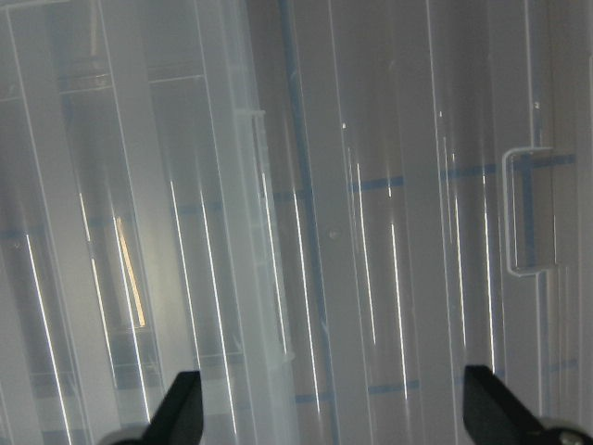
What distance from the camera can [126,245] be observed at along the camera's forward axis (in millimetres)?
475

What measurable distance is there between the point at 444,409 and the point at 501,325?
0.397 ft

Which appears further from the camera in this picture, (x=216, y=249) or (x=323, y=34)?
(x=216, y=249)

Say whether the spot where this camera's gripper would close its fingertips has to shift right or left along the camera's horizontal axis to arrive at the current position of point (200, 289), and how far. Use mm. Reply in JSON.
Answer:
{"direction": "left", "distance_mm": 122}

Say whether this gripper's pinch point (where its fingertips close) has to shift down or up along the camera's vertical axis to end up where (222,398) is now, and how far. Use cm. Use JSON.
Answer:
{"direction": "down", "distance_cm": 14.8}

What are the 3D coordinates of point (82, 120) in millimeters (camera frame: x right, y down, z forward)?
(-228, -108, 454)

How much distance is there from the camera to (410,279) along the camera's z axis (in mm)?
488

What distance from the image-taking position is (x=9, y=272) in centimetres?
47.6

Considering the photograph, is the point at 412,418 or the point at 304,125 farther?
the point at 412,418

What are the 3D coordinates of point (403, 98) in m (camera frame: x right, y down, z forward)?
(0.111, -0.131, 0.458)

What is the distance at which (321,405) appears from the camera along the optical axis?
1.672 feet

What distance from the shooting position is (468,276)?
488 millimetres

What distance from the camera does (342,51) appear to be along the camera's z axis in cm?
44.9

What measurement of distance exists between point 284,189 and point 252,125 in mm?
76

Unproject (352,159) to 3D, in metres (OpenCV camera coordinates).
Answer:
(0.059, -0.068, 0.466)

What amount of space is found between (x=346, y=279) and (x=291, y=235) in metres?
0.080

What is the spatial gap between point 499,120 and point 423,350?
0.272 m

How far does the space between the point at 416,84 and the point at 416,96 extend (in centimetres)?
1.2

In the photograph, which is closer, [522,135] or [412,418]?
[522,135]

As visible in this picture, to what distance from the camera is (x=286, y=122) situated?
459 mm

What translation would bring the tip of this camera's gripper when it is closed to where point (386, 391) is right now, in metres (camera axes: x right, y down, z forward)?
(0.093, 0.142, 0.348)

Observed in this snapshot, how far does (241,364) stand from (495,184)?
35.1 centimetres

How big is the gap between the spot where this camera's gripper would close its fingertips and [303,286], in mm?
327

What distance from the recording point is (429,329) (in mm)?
498

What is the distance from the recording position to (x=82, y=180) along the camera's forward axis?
0.464 metres
